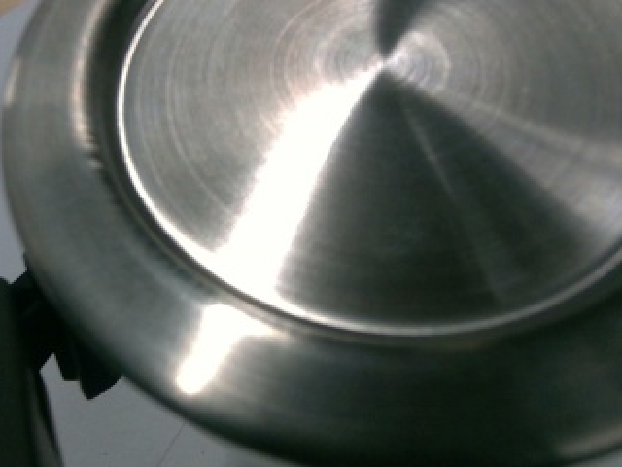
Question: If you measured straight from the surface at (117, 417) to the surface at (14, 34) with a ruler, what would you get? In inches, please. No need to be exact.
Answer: The distance is about 12 in.

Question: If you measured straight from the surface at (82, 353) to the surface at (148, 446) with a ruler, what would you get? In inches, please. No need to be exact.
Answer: The distance is about 5 in.

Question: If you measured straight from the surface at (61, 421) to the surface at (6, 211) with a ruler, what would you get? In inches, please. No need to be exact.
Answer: The distance is about 5 in.

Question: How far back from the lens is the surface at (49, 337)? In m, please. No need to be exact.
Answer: Its depth is about 0.07 m.

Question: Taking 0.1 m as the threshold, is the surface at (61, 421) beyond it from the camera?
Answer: Yes.

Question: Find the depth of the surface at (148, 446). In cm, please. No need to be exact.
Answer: Looks like 17 cm.

